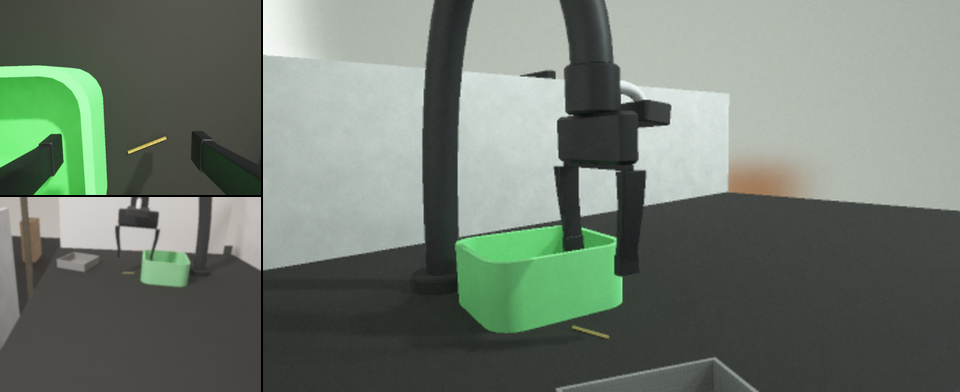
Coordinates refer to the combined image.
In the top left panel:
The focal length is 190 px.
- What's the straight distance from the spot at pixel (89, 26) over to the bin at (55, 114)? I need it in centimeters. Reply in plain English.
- Close to 10 centimeters.
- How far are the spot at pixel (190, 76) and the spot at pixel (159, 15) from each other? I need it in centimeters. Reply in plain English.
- Just about 8 centimeters.
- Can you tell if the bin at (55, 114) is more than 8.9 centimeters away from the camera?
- Yes.
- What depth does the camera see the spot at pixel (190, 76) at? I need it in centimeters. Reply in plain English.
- Close to 22 centimeters.
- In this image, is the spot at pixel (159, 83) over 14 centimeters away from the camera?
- Yes.
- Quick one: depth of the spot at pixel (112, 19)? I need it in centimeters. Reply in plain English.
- 20 centimeters, roughly.
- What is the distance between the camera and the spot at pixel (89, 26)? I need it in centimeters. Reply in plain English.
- Its depth is about 21 centimeters.
